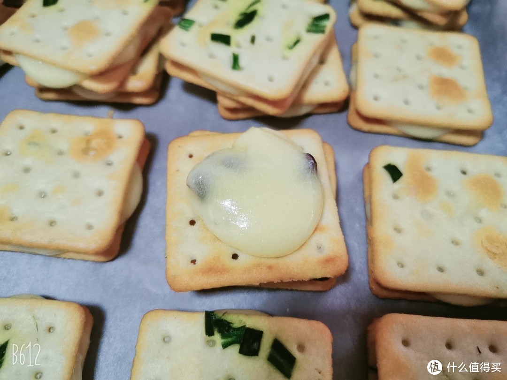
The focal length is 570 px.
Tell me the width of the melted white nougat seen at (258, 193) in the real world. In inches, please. 1.4
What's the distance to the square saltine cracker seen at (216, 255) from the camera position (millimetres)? 155
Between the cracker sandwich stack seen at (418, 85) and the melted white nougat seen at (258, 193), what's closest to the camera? melted white nougat
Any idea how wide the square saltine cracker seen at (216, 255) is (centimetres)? 5.0
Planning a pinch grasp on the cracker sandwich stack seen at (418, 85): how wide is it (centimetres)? 4.8
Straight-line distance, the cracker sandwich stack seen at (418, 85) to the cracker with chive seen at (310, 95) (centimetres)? 3.6
